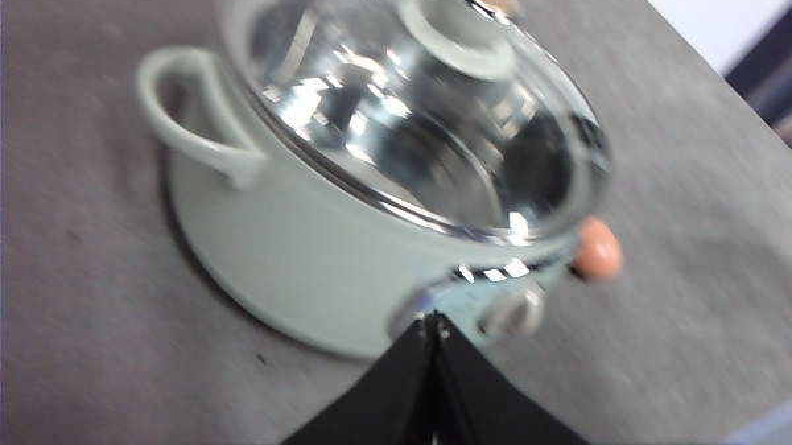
If the egg at (x=599, y=248) is the target, which direction of camera turn would correct the aim, left or right? Format: JSON
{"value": "right"}
Would moving the gripper left in the camera's view bring it closer to the egg at (x=599, y=248)? Format: JSON
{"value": "no"}
